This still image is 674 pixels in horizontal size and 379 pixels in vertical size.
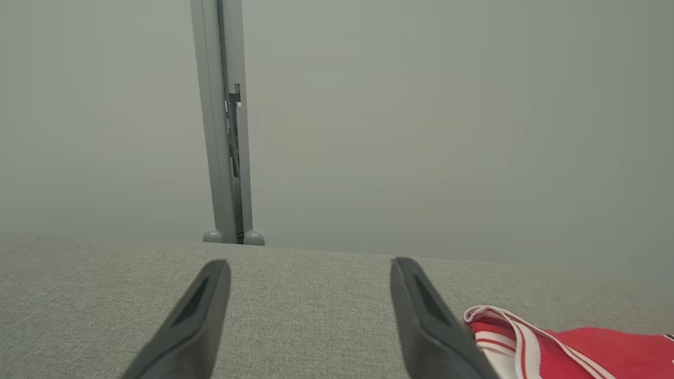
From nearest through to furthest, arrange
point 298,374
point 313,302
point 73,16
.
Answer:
point 298,374, point 313,302, point 73,16

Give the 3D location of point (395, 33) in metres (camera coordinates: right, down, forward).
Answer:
(0.082, -0.220, 0.604)

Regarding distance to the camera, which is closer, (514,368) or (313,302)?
(514,368)

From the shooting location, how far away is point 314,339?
0.275 m

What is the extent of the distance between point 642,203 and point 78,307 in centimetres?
77.6

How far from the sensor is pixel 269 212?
0.713m

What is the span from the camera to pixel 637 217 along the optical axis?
663 mm

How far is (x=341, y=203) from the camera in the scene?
69.6cm

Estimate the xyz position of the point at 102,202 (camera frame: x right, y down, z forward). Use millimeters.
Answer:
(-437, 22, 713)

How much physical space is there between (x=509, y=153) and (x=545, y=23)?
0.182m

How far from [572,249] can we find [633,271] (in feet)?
0.377

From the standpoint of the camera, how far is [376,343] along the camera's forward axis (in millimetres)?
276

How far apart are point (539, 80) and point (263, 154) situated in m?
0.428

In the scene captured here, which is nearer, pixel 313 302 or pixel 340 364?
pixel 340 364

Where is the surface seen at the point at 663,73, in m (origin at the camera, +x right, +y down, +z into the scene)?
(0.451, -0.160, 0.594)

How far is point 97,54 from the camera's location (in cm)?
62.7

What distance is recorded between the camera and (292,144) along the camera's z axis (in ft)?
2.193

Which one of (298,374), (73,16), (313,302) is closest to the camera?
(298,374)

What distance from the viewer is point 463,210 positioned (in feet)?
2.239

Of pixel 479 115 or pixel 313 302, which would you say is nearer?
pixel 313 302

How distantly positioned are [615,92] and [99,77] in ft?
2.559

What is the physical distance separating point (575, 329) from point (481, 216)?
1.305 feet

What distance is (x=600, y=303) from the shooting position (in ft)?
1.188
